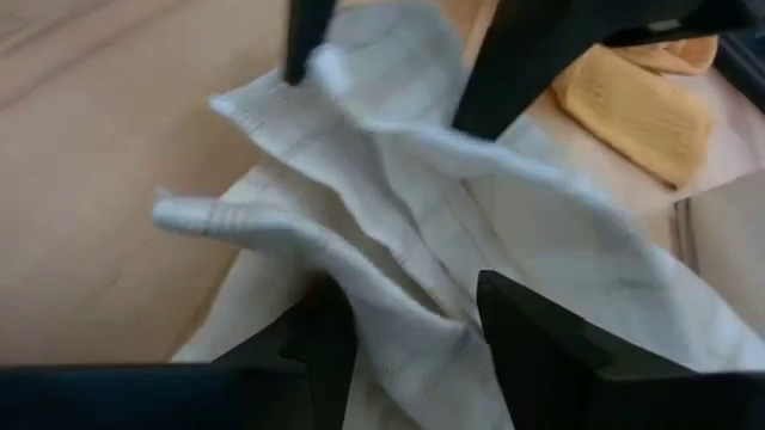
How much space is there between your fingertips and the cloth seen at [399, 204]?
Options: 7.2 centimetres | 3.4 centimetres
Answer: 3.4 centimetres
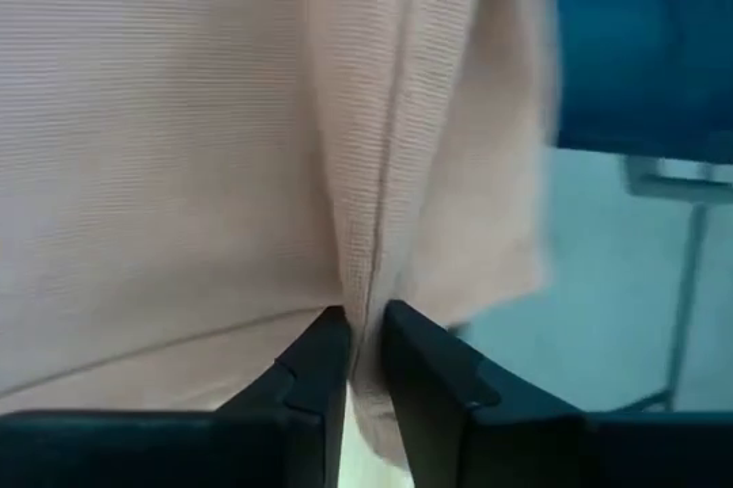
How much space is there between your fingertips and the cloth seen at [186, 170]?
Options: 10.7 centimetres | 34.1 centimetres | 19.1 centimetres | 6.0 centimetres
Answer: 6.0 centimetres
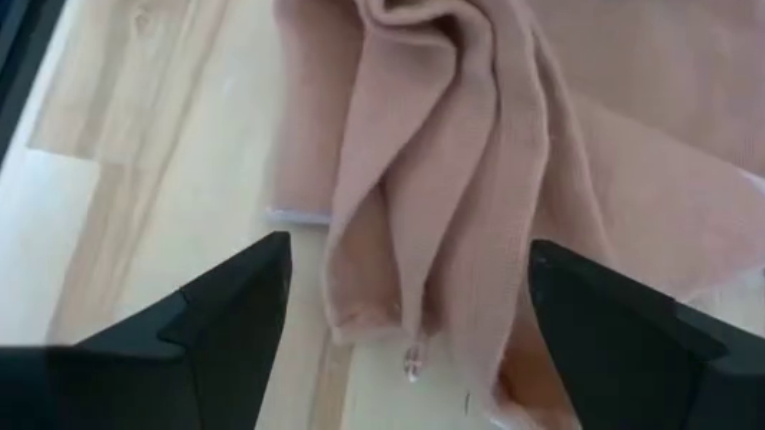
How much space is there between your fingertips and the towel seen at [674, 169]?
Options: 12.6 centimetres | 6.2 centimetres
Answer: 12.6 centimetres
